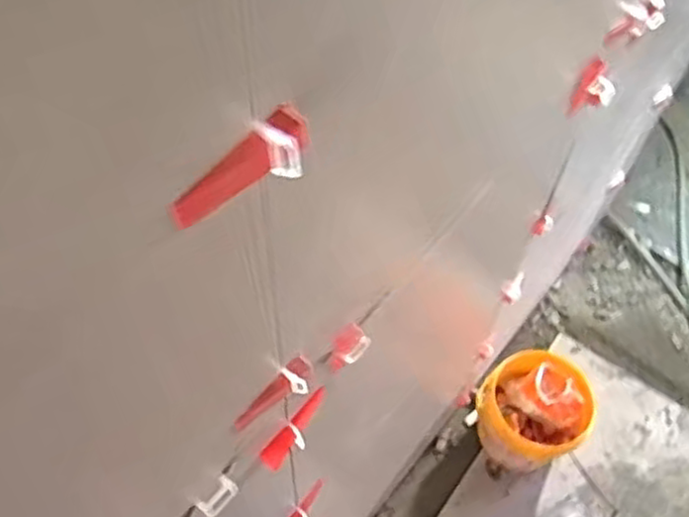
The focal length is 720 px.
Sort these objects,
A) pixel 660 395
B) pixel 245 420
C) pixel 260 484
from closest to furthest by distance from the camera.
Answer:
pixel 245 420 → pixel 260 484 → pixel 660 395

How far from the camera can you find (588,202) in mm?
1673

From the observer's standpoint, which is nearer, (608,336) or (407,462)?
(407,462)

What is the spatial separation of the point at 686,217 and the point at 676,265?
17.1 centimetres

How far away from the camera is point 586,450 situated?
5.850ft

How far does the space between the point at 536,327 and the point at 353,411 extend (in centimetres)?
60.0

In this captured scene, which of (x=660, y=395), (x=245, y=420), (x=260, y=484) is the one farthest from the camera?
(x=660, y=395)

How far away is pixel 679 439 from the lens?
1.811m

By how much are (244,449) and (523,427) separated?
125.3 cm

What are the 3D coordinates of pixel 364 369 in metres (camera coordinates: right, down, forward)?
(0.049, 0.267, 1.734)

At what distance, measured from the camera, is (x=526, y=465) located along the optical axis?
65.16 inches

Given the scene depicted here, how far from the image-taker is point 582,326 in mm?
1954

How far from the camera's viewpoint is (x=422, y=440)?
69.19 inches

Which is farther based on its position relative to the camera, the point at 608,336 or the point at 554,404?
the point at 608,336

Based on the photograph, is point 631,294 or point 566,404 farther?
point 631,294

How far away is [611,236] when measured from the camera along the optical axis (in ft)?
6.831

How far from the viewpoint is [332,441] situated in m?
1.681

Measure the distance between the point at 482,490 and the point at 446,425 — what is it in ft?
0.620

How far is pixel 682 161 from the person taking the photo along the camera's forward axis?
7.000 feet

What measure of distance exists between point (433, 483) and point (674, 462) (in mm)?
623

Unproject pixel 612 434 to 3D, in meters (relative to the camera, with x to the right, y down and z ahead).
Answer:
(0.678, 0.445, 1.811)

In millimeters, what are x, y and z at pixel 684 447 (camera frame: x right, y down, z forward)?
(860, 477, 1803)

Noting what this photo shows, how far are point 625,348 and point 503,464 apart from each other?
0.483m
